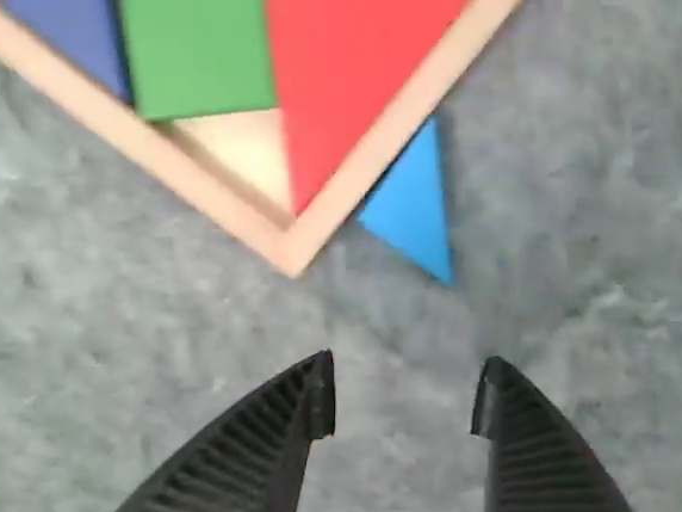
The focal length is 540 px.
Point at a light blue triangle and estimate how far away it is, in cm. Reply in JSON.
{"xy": [410, 204], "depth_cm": 15.3}
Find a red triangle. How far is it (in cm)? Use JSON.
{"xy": [352, 73], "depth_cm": 14.3}
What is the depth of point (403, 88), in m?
0.14
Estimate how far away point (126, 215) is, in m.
0.16
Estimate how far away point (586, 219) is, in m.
0.17
